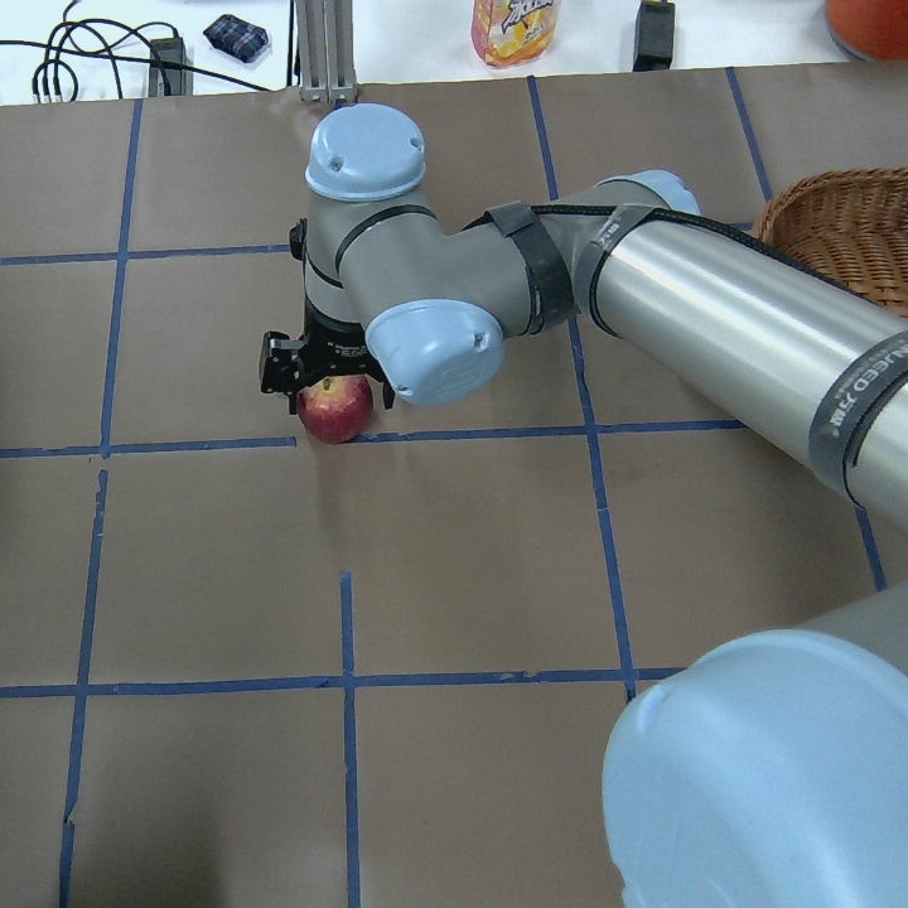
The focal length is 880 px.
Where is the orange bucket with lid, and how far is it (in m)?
(875, 30), 1.109 m
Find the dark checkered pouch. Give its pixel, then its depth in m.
(241, 40), 1.209 m
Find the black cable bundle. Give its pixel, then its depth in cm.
(165, 54), 118.6 cm
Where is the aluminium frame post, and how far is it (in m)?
(327, 72), 1.028 m
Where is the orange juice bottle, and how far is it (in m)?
(503, 33), 1.152 m
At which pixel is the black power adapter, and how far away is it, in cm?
(652, 49), 115.5 cm
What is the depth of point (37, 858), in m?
0.740
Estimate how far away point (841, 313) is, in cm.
38.3
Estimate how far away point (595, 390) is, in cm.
89.7
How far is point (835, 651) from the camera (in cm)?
22.7
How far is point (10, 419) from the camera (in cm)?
91.2
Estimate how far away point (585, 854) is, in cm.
71.8
